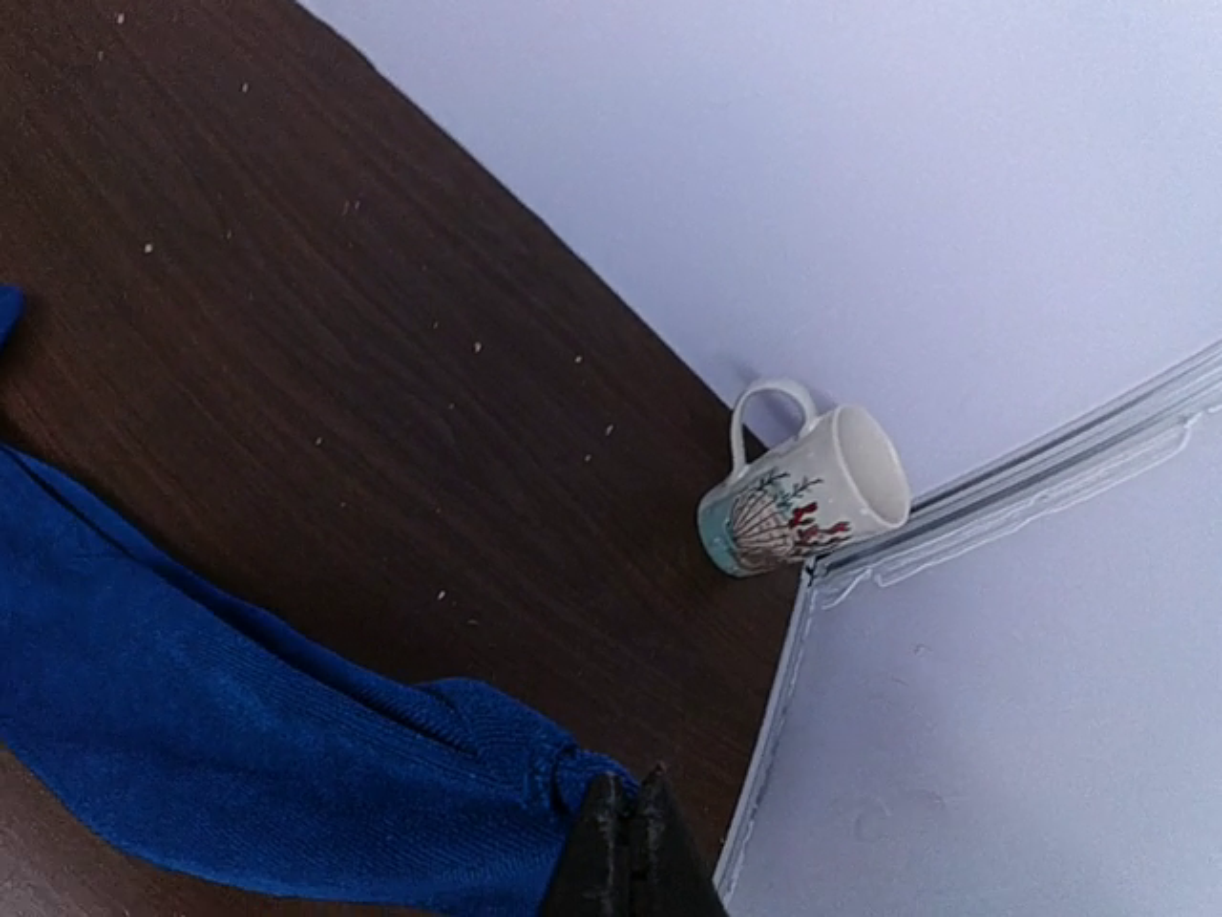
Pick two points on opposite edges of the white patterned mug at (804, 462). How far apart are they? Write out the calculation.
Real size: about 14.6 cm
Edge pixels: (703, 497), (885, 435)
Apparent size = sqrt((885 - 703)^2 + (497 - 435)^2) = 192 px
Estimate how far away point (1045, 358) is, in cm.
43.3
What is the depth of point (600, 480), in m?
0.45
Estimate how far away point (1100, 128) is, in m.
0.32
